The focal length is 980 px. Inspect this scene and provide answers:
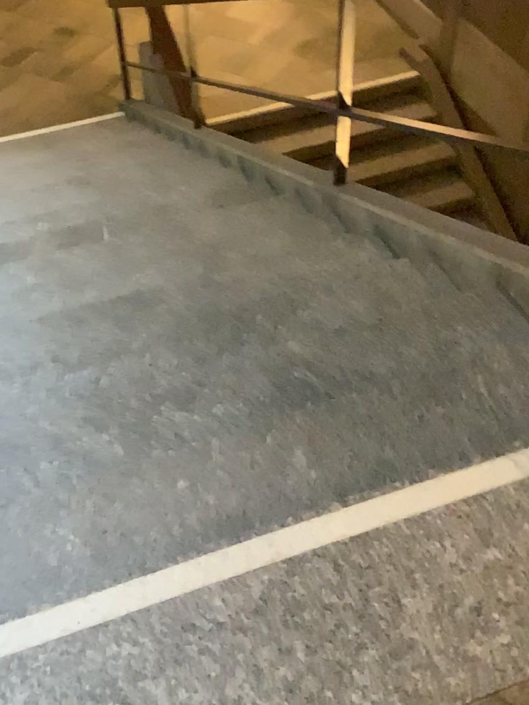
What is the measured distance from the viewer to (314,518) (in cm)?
161

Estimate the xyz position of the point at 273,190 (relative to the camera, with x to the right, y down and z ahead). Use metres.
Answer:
(0.03, -0.62, 3.71)

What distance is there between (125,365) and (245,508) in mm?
754

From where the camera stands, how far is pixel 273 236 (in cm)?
318

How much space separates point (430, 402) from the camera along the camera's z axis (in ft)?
6.53

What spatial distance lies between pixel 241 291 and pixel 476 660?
1510 mm

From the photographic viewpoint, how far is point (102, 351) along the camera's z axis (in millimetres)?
2515

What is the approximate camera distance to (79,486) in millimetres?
1900

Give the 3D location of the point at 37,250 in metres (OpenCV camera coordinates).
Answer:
(-0.83, -0.38, 3.56)

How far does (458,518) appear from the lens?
5.22ft

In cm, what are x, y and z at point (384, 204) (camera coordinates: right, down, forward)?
(36, -45, 295)

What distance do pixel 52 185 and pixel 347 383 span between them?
9.54ft

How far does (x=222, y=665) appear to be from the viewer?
1430mm

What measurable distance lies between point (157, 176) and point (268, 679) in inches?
127

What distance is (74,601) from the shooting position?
59.7 inches

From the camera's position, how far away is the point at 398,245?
2834 millimetres
